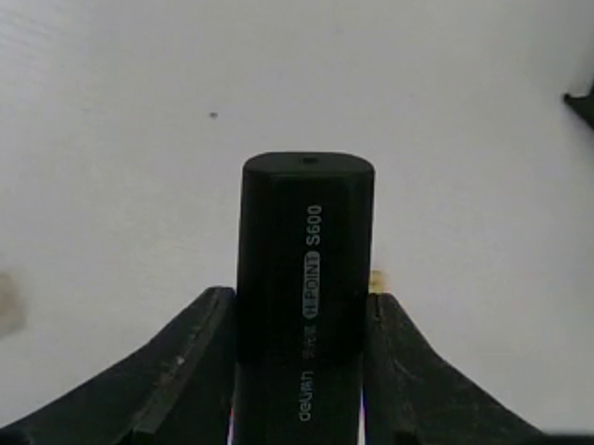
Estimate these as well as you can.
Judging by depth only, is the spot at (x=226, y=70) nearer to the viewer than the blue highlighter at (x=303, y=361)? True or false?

False

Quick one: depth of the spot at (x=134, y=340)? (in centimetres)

Approximately 31.8 centimetres.

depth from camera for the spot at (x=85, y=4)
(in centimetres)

About 30.4 centimetres from the camera.

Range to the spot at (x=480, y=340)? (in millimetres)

Depth: 411 millimetres.

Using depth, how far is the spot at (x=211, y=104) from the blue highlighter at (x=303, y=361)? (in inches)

Roughly 8.4 inches.

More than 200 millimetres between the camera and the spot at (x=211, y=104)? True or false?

True

